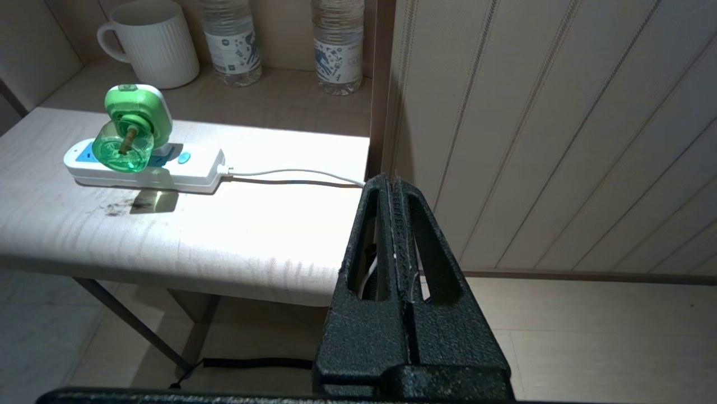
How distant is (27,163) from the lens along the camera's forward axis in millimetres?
413

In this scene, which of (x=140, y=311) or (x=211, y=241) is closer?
(x=211, y=241)

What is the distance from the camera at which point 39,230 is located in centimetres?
35.5

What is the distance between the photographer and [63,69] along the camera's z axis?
519 mm

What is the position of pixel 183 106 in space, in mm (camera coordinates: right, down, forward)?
(-238, -127, 484)

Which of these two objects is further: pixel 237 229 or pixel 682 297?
pixel 682 297

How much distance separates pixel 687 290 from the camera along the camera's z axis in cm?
106.0

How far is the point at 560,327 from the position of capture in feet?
3.317

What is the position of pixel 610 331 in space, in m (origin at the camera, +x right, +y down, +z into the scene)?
(0.698, 0.363, 0.999)

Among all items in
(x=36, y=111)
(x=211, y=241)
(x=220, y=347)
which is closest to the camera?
(x=211, y=241)

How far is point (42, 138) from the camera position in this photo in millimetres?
442

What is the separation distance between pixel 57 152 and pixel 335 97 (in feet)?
1.117

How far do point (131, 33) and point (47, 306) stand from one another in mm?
1017

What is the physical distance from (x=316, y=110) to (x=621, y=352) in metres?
1.047

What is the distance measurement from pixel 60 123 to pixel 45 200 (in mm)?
139

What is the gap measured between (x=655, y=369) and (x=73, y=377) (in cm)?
151.4

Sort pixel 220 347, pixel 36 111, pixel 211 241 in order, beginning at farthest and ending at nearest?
pixel 220 347, pixel 36 111, pixel 211 241

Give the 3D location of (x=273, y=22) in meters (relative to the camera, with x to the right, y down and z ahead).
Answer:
(-0.120, -0.249, 0.501)

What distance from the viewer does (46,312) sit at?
1.035 metres

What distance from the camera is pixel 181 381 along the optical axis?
3.014 feet

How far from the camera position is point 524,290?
1.084 m

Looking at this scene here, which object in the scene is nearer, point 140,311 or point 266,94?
point 266,94

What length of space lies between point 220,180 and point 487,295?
0.920 meters
